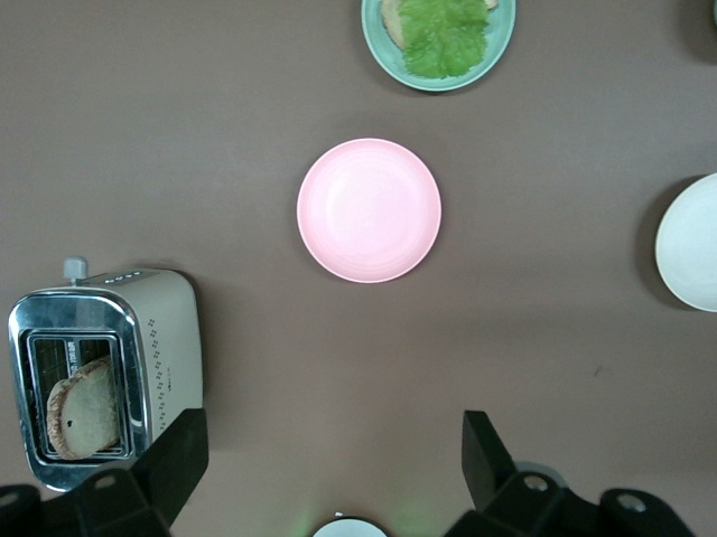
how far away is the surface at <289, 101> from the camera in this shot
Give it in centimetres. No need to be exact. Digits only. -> 61
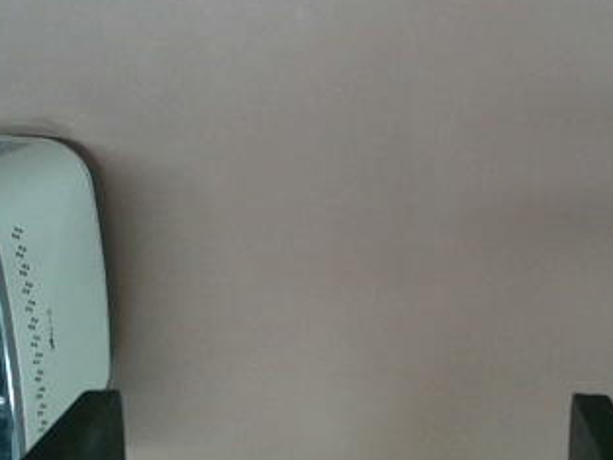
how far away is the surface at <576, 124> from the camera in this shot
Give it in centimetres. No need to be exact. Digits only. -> 61
